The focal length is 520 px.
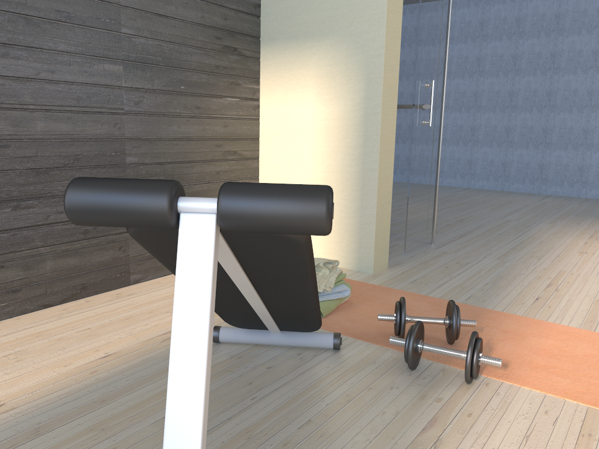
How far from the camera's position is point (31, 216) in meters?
2.25

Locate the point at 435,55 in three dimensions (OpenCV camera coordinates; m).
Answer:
(0.91, -1.13, 3.47)

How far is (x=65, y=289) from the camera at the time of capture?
2428 mm

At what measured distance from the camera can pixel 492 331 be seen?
2.21 metres

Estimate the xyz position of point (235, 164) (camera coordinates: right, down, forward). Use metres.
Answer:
(-0.40, -0.38, 3.26)

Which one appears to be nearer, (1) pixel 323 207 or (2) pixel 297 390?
(1) pixel 323 207

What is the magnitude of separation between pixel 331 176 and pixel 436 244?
1226 millimetres

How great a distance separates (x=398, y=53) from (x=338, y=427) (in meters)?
2.19

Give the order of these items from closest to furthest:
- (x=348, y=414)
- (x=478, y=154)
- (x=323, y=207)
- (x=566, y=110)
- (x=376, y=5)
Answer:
(x=323, y=207) < (x=348, y=414) < (x=376, y=5) < (x=566, y=110) < (x=478, y=154)

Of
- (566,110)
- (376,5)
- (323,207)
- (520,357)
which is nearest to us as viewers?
(323,207)

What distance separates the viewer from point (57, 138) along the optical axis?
7.55 ft

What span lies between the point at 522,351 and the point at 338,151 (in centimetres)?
154

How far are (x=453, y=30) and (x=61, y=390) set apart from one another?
25.0 ft

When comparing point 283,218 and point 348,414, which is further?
point 348,414

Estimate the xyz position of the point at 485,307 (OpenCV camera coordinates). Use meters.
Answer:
(0.90, 0.40, 2.52)

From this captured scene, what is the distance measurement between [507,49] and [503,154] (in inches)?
58.1

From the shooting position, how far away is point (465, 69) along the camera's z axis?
7705 millimetres

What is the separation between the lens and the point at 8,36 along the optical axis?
6.84 ft

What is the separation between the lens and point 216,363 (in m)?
1.86

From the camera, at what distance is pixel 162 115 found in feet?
9.06

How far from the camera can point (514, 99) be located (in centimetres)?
737

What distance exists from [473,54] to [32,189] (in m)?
6.93

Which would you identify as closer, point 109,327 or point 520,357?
point 520,357
